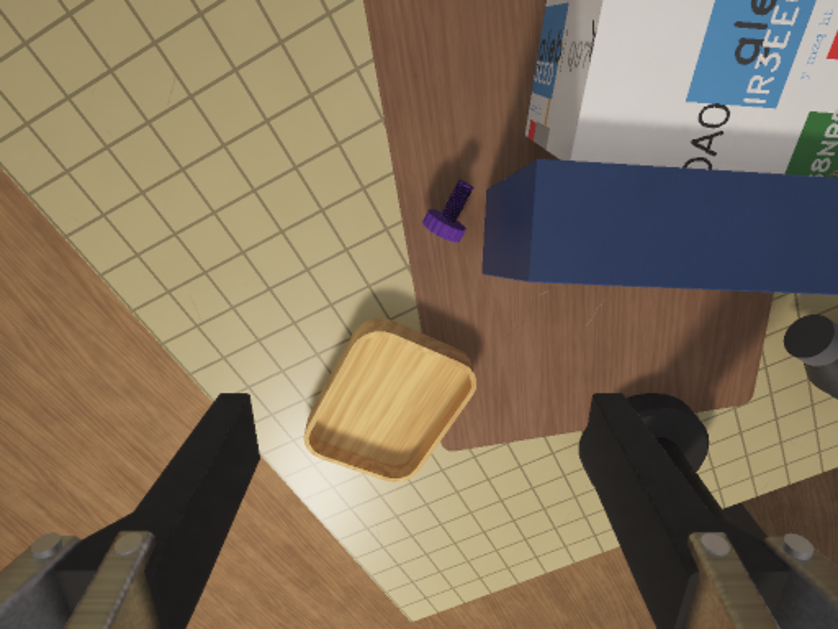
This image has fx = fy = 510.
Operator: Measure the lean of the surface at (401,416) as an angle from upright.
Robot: about 90°
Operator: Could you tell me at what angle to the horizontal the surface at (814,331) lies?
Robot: about 90°
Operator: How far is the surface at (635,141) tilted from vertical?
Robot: about 90°
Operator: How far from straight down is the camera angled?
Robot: about 28°
